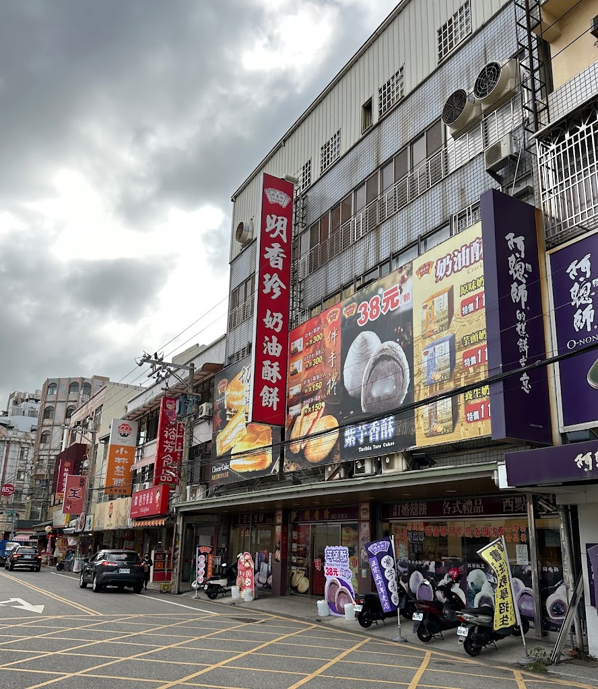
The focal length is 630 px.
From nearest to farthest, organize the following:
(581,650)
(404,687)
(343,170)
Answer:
(404,687)
(581,650)
(343,170)

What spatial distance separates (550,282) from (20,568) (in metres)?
35.9

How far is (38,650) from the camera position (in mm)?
10711

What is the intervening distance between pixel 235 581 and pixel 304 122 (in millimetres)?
19340

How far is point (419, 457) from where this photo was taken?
16.0m

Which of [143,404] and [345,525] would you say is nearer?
[345,525]

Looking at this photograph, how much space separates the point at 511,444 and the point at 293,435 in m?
9.08

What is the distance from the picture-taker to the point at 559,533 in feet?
43.5

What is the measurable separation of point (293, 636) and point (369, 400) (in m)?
6.73

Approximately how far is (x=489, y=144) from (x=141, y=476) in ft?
103

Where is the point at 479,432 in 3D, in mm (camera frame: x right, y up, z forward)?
(3954, -1944, 13867)

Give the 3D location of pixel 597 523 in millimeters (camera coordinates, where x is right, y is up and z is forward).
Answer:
(5636, -3387, 11922)

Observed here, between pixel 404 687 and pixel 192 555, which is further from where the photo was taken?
pixel 192 555

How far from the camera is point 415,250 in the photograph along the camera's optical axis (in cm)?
1938

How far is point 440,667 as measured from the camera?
10734mm

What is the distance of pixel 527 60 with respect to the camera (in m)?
16.5

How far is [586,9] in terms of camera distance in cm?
1566

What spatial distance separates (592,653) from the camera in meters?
11.4

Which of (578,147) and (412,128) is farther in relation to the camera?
(412,128)

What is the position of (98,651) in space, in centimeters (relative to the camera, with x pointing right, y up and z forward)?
(-340, -522, 1073)

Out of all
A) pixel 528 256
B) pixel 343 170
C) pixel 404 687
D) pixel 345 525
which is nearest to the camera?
pixel 404 687

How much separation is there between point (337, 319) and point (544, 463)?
34.1 ft

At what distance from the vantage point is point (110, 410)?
169ft
